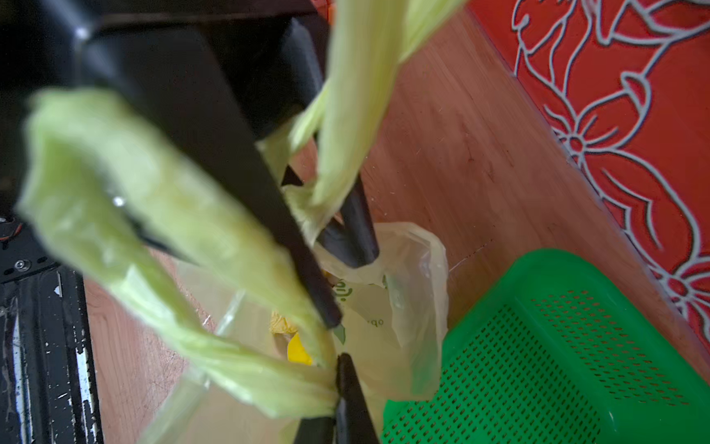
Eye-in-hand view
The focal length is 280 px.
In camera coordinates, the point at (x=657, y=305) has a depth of 37 cm.
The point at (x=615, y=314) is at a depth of 32 cm.
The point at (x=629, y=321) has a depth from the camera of 31 cm.
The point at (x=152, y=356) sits 35 cm from the camera.
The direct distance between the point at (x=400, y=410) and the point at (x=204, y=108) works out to 39 cm.
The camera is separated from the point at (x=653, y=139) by 40 cm.
